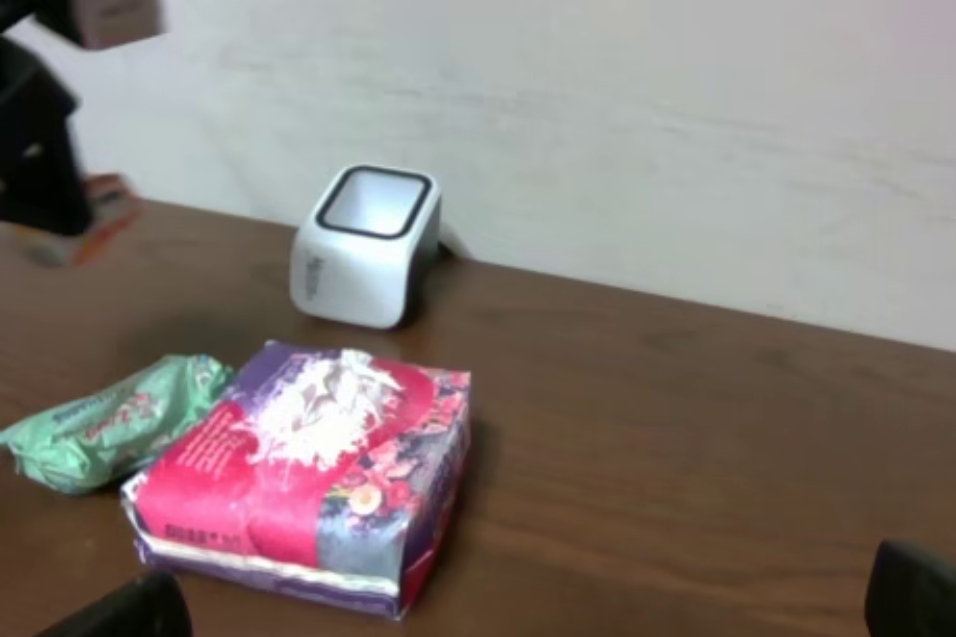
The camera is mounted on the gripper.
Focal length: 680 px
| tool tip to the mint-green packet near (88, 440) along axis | 19.4 centimetres |
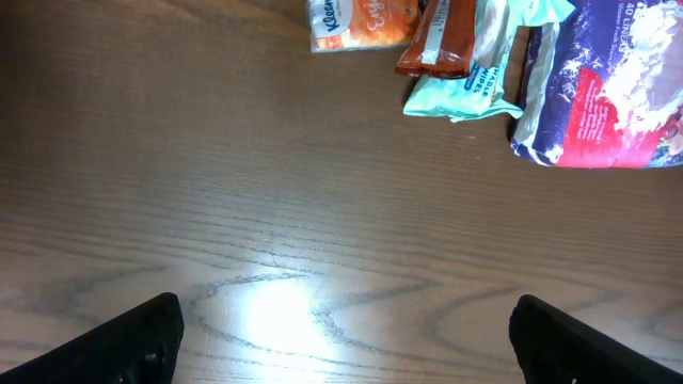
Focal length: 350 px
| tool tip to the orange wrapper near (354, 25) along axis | 17.5 centimetres |
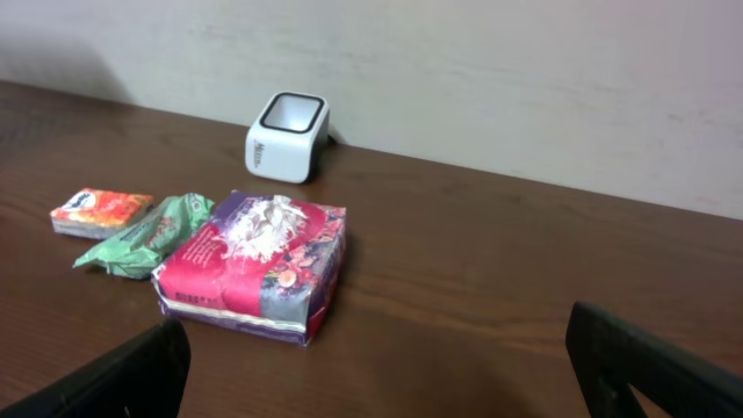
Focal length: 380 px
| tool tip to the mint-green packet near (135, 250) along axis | 19.0 centimetres |
